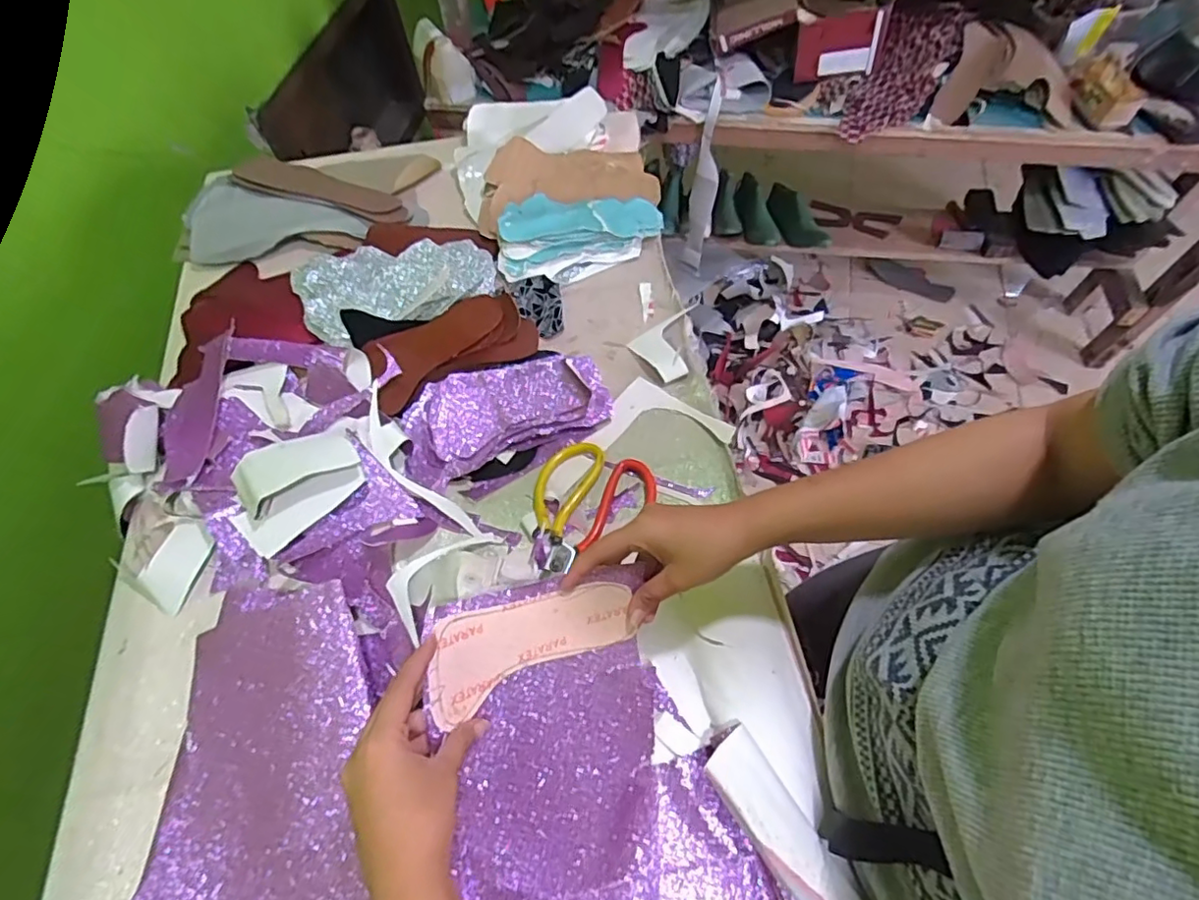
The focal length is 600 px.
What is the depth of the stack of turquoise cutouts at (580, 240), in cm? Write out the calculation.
Endpoints: (498, 228), (661, 234)
Actual size ≈ 20.3 cm
Size in the image = sqrt((661 - 498)^2 + (234 - 228)^2) = 163 px
Depth = focal length * actual size / size in the image = 600 * 20.3 / 163 = 74.7 cm
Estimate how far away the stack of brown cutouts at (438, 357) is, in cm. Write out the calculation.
Endpoints: (378, 400), (536, 330)
Actual size ≈ 18.5 cm
Size in the image = sqrt((536 - 378)^2 + (400 - 330)^2) = 173 px
Depth = focal length * actual size / size in the image = 600 * 18.5 / 173 = 64.2 cm
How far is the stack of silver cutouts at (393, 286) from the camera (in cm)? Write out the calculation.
Endpoints: (303, 317), (492, 256)
Actual size ≈ 23.4 cm
Size in the image = sqrt((492 - 303)^2 + (317 - 256)^2) = 199 px
Depth = focal length * actual size / size in the image = 600 * 23.4 / 199 = 70.6 cm
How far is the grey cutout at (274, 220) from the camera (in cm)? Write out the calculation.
Endpoints: (183, 233), (368, 225)
Actual size ≈ 24.3 cm
Size in the image = sqrt((368 - 183)^2 + (233 - 225)^2) = 185 px
Depth = focal length * actual size / size in the image = 600 * 24.3 / 185 = 78.8 cm
